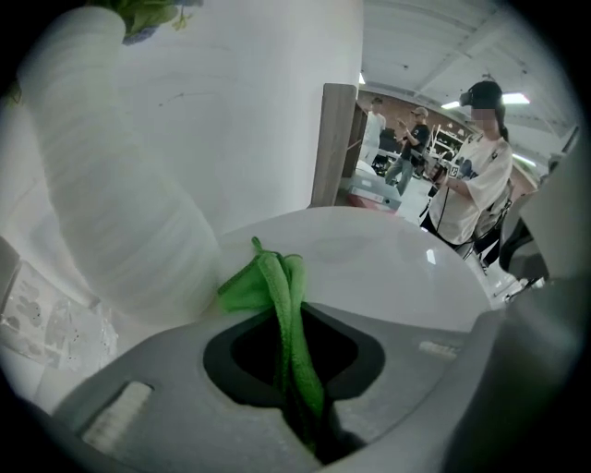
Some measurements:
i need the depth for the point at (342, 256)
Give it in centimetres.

15.9

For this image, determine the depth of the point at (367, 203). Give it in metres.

0.722

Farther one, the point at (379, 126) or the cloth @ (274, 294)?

point at (379, 126)

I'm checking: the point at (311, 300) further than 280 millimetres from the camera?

no

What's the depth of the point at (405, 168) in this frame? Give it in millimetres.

1966

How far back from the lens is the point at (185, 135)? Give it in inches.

5.9

